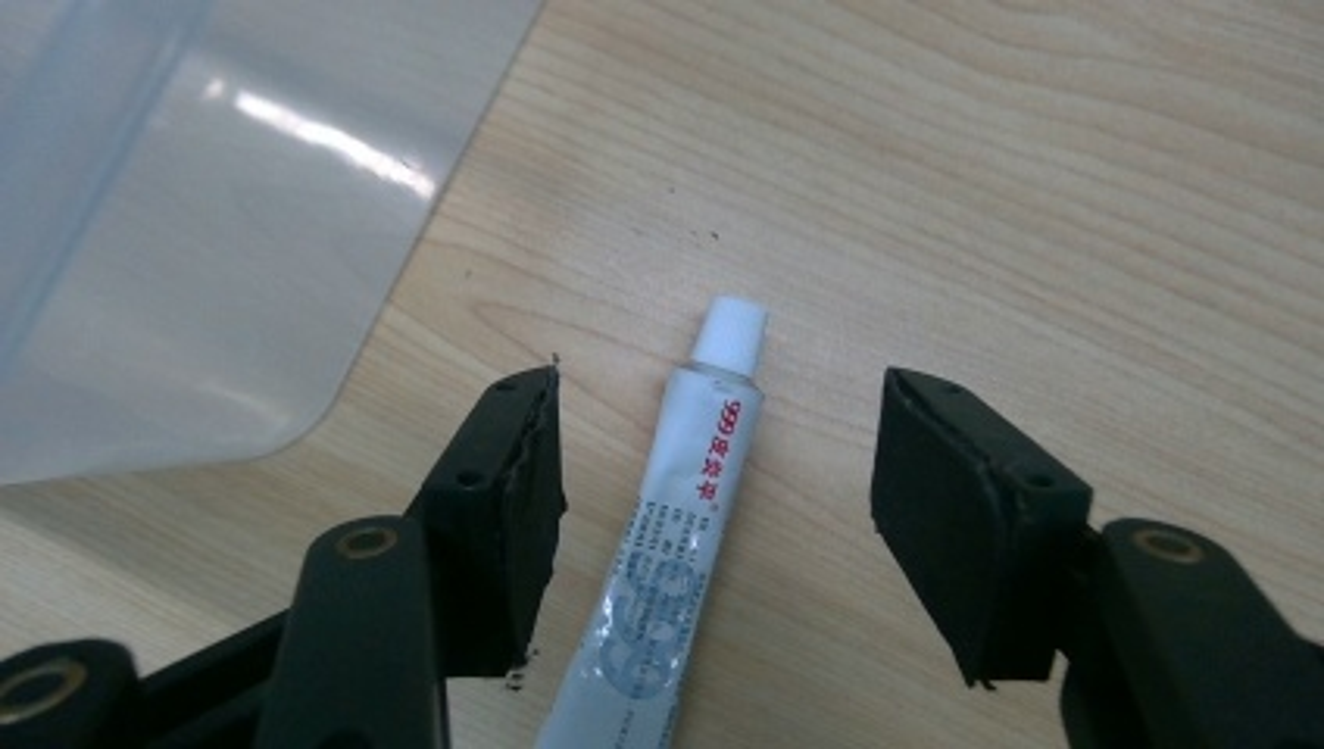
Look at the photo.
The ribbed white cap at pixel (729,347) and the white-capped ointment tube at pixel (619,697) sit about 8.0 cm from each other.
In reality, the ribbed white cap at pixel (729,347) is 1.3 cm wide.
